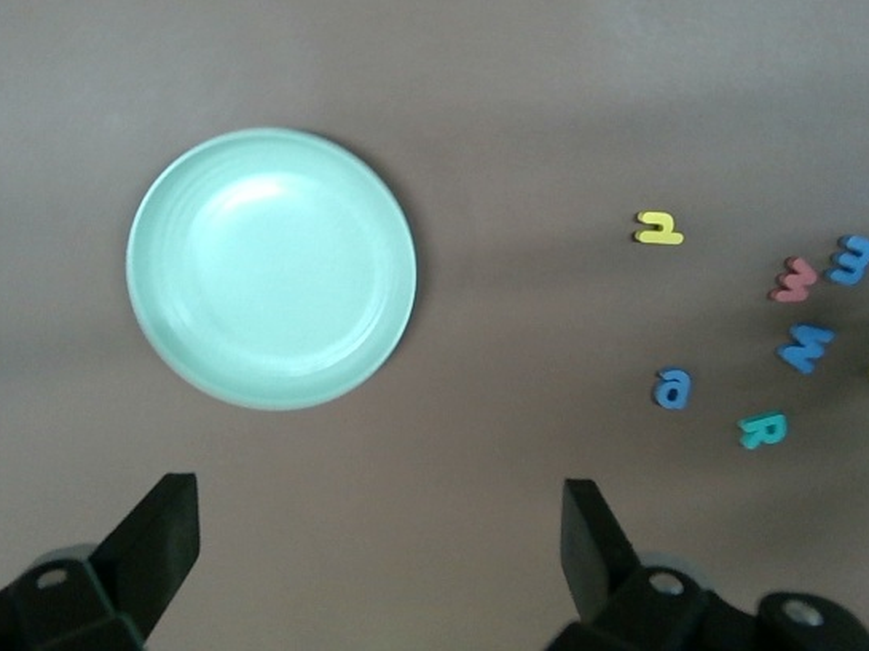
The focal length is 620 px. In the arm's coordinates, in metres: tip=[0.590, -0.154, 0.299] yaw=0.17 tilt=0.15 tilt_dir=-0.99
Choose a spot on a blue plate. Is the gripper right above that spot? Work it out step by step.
Blue plate: pixel (273, 256)
Going straight down, the gripper lands at: (382, 271)
Gap right in the picture ~ -0.079 m
Gap up in the picture ~ 0.014 m
Picture right, in the arm's axes = (cos(yaw), sin(yaw)) = (cos(0.17), sin(0.17)) = (0.986, 0.169)
Picture up, in the arm's axes = (-sin(yaw), cos(yaw)) = (-0.169, 0.986)
Move = gap right * picture right + gap up * picture up = -0.079 * (0.986, 0.169) + 0.014 * (-0.169, 0.986) = (-0.080, 0.000) m
Goal = tip + move = (0.590, -0.154) + (-0.080, 0.000) = (0.510, -0.154) m
Length of the move = sqrt((-0.080)**2 + 0.000**2) = 0.080 m
Lined up (within 0.02 m)? 0.080 >= 0.02, so no
